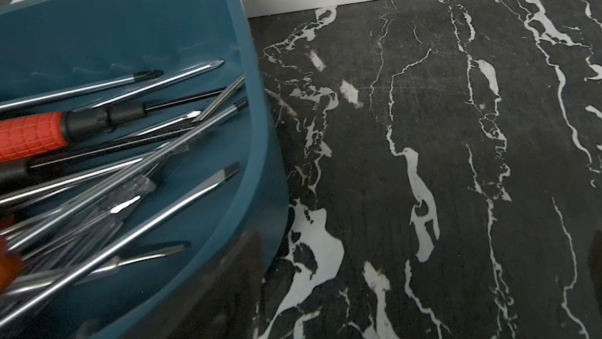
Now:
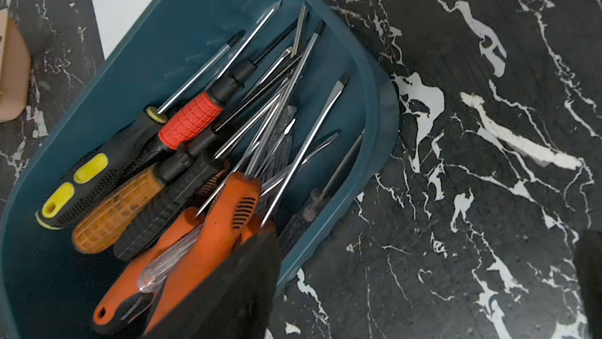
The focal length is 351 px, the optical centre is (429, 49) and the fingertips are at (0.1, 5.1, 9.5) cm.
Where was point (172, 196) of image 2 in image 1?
out of view
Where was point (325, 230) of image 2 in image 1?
out of view
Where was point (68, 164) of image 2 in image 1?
out of view
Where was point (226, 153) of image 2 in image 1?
[19, 204]
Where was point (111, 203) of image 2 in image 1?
out of view
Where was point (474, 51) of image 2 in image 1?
[403, 214]
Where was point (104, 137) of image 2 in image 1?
out of view
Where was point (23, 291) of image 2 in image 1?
out of view
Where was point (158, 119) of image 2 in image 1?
out of view
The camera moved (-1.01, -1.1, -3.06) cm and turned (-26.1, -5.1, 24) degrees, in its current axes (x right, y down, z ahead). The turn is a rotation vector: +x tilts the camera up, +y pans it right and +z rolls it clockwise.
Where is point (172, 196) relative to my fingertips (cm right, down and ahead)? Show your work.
Same point in image 1: out of view, so can't triangulate
Depth by eye ≈ 21.5 cm
Right of the camera ≈ -15.8 cm
Down from the camera ≈ 8.4 cm
From the fingertips = (right, down, depth) - fingertips = (-15.8, 8.4, 21.5) - (0.1, 5.1, 9.5) = (-15.9, 3.3, 12.0) cm
If I closed now, would that point be between the fingertips? no
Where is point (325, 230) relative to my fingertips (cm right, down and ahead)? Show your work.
Same point in image 1: out of view, so can't triangulate
Depth by eye ≈ 17.7 cm
Right of the camera ≈ -5.2 cm
Down from the camera ≈ 8.5 cm
From the fingertips = (right, down, depth) - fingertips = (-5.2, 8.5, 17.7) - (0.1, 5.1, 9.5) = (-5.3, 3.4, 8.2) cm
If I closed now, would that point be between the fingertips? no
